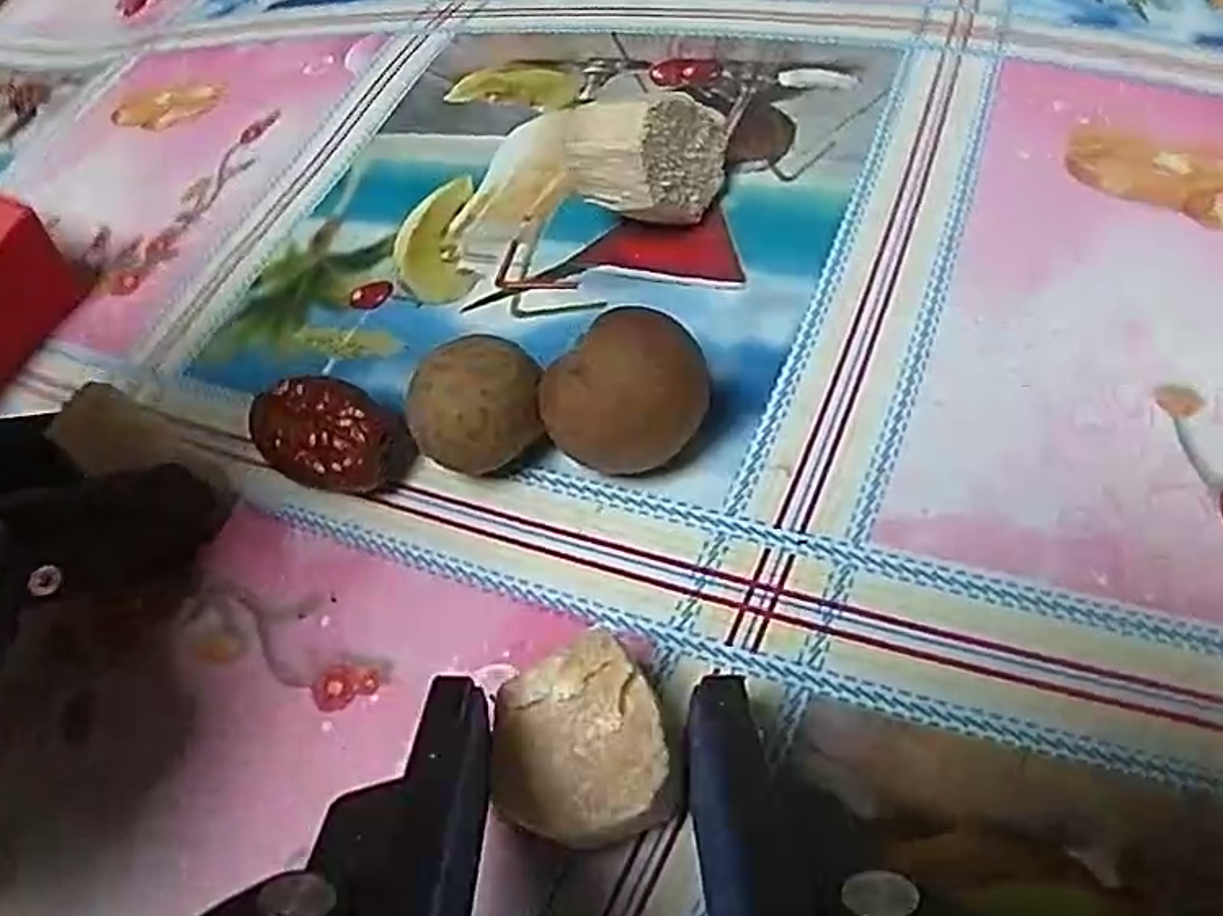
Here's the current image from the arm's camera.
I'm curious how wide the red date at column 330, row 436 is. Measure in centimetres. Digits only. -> 1.8
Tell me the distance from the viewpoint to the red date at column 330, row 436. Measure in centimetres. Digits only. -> 15.9
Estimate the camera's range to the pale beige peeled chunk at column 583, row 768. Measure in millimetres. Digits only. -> 115
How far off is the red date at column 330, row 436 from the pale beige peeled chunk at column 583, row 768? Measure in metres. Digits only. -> 0.072
